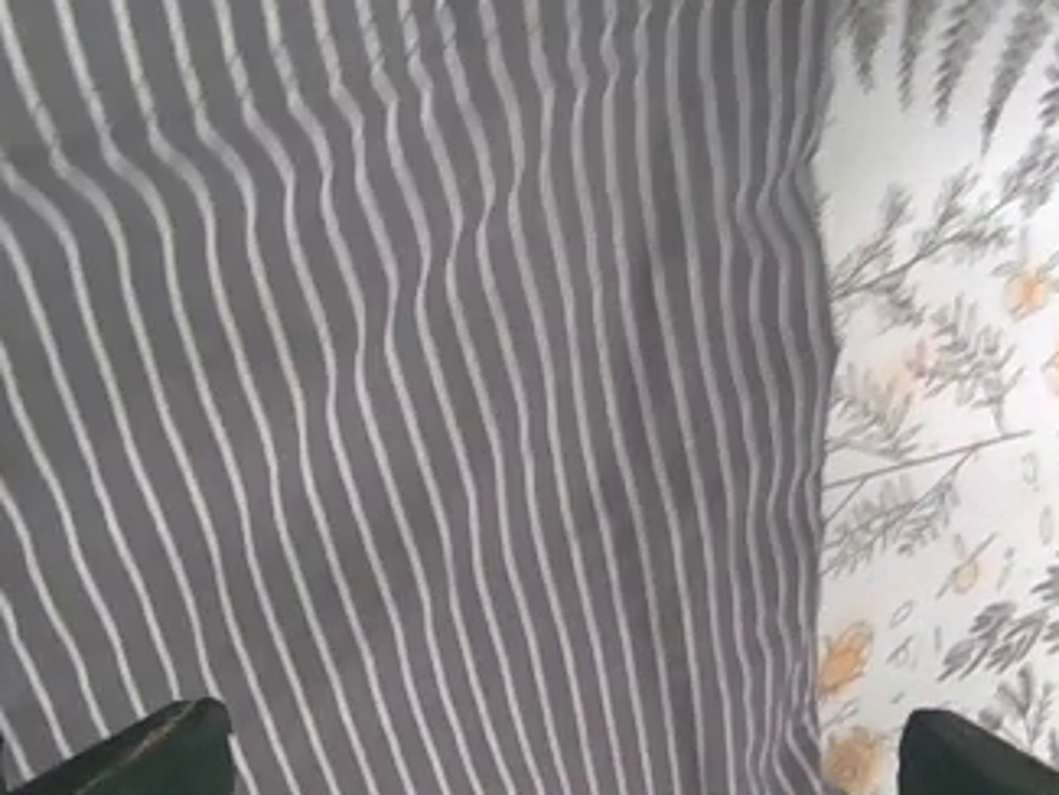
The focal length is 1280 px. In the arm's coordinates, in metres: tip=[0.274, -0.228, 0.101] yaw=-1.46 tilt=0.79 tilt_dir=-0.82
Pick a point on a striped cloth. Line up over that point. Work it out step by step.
Striped cloth: at (356, 278)
Where the gripper would land: (267, 539)
Offset right in the image ≈ 0.015 m
Offset up in the image ≈ 0.041 m
Image right, in the arm's axes = (cos(yaw), sin(yaw)) = (cos(-1.46), sin(-1.46)) = (0.111, -0.994)
Image up, in the arm's axes = (-sin(yaw), cos(yaw)) = (0.994, 0.111)
Move = offset right × image right + offset up × image up = 0.015 × (0.111, -0.994) + 0.041 × (0.994, 0.111) = (0.042, -0.010) m
New position = tip + move = (0.274, -0.228) + (0.042, -0.010) = (0.316, -0.238) m
Length of the move = √(0.042² + (-0.010)²) = 0.043 m
Lined up before the move (within 0.02 m)? 0.043 ≥ 0.02, so no
